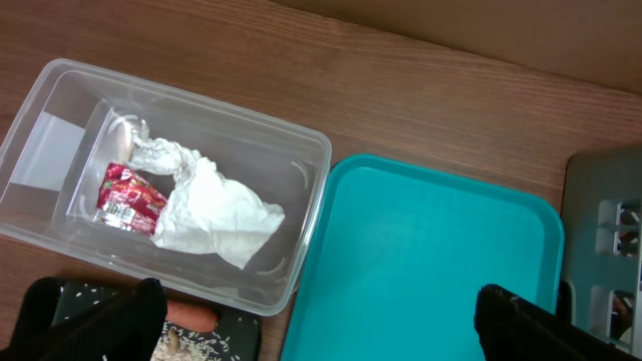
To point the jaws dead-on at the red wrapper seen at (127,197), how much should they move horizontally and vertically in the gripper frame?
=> left: 227 millimetres, down: 111 millimetres
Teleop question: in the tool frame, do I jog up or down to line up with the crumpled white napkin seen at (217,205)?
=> down
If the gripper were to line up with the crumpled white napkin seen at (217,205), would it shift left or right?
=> left
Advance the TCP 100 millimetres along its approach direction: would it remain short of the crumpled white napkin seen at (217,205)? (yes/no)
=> yes
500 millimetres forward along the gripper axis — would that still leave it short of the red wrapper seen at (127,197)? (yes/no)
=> no
